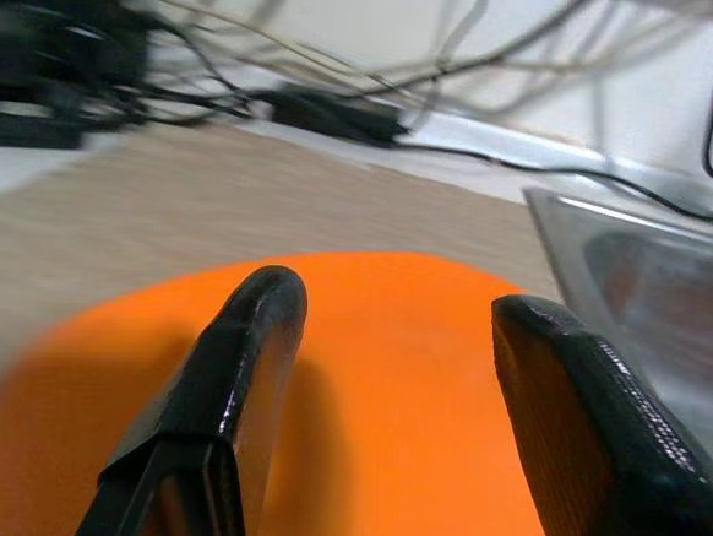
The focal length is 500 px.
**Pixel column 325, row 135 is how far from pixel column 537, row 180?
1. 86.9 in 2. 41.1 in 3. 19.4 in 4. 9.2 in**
4

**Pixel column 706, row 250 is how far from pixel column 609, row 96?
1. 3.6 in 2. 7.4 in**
2

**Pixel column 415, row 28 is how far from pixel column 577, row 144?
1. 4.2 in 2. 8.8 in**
2

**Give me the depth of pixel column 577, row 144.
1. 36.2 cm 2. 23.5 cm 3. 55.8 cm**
3

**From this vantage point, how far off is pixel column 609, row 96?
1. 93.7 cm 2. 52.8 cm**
2

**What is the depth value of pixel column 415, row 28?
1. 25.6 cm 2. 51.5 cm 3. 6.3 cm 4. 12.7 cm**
2

